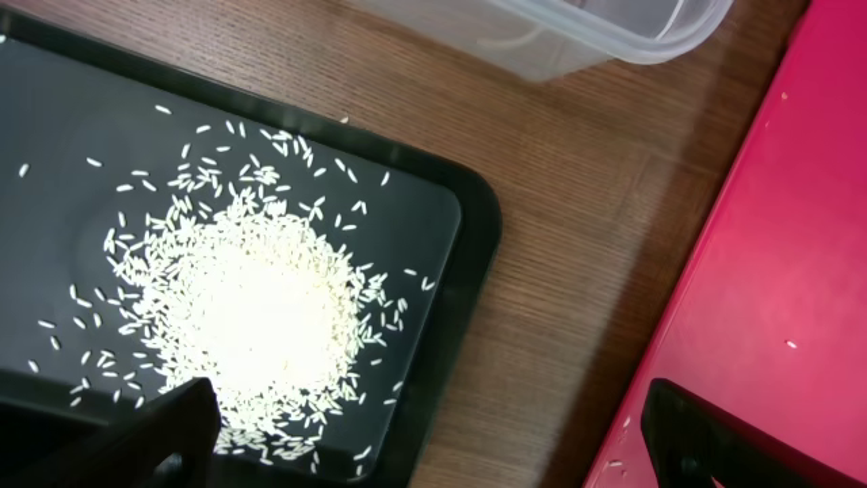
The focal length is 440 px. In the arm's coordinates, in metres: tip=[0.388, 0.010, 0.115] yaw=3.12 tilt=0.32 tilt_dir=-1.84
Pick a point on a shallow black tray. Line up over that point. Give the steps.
Shallow black tray: at (462, 218)
Spot straight below the gripper: (411, 276)
Error right in the image ≈ 0.023 m
Error up in the image ≈ 0.029 m
Image right, in the arm's axes = (cos(yaw), sin(yaw)) = (cos(3.12), sin(3.12)) = (-1.000, 0.022)
Image up, in the arm's axes = (-sin(yaw), cos(yaw)) = (-0.022, -1.000)
Move = error right * image right + error up * image up = 0.023 * (-1.000, 0.022) + 0.029 * (-0.022, -1.000) = (-0.024, -0.028) m
Goal = tip + move = (0.388, 0.010) + (-0.024, -0.028) = (0.364, -0.018) m
Distance to move = sqrt((-0.024)^2 + (-0.028)^2) = 0.037 m
Lined up before the move (within 0.02 m)? 0.037 >= 0.02, so no
